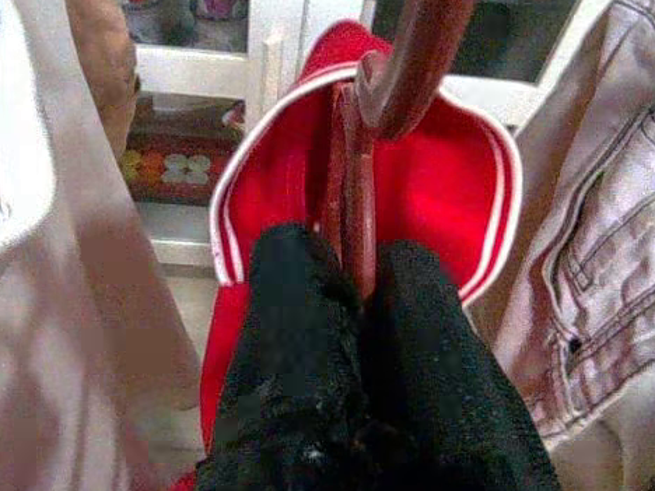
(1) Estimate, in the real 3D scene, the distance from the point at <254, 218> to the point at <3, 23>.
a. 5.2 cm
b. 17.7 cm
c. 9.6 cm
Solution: c
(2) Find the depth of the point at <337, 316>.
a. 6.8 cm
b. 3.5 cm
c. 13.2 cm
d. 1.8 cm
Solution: a
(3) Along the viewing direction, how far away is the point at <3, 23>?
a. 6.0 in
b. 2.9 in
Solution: a
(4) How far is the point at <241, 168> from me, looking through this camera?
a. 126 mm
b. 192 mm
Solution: a
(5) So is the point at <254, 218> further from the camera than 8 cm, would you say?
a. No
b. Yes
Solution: b
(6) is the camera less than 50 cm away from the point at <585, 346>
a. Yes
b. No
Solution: a
